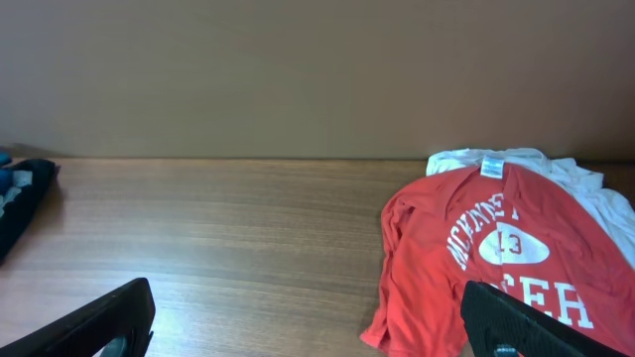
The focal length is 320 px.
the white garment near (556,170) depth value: 50.6 centimetres
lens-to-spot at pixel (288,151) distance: 59.1 centimetres
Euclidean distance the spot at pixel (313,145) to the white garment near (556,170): 39.3 centimetres
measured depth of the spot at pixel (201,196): 59.4 centimetres
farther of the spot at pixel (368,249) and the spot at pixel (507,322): The spot at pixel (368,249)
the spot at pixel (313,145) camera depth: 56.4 centimetres
